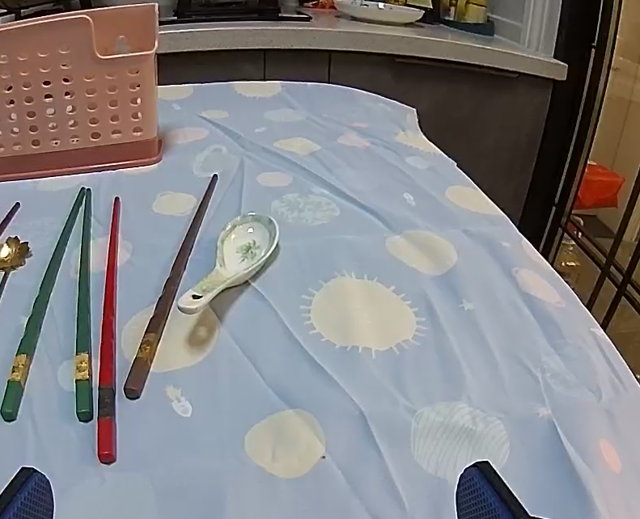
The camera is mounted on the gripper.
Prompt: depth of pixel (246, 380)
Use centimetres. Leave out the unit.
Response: 23.1

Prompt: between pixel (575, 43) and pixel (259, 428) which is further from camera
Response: pixel (575, 43)

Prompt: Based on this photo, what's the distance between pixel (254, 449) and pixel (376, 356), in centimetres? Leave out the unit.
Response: 8.5

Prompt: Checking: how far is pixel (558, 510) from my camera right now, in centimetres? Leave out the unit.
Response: 18.1

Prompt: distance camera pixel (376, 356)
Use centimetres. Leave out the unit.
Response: 25.4

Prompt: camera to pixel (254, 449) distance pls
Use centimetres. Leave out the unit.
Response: 19.7

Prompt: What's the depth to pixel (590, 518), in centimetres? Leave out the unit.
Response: 17.8

